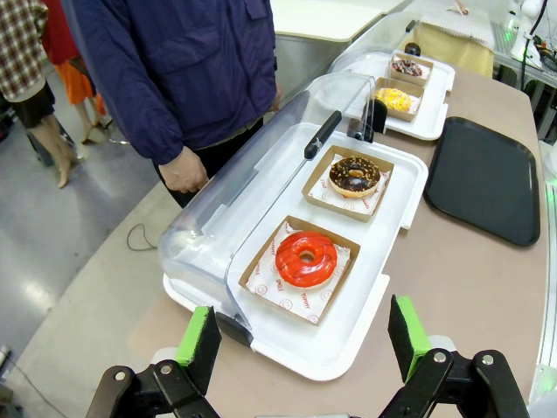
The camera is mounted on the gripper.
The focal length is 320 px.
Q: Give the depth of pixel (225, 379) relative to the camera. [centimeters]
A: The camera is 38.3 centimeters from pixel (225, 379).
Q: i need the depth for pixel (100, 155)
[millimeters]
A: 2265 millimeters.
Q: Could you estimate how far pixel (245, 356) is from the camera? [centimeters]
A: Roughly 40.3 centimeters from the viewpoint.
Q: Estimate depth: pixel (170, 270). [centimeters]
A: 37.0 centimeters, roughly.
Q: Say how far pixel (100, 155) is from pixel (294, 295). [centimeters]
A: I'd say 239.3 centimeters.
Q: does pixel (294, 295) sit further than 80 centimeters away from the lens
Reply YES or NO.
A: NO
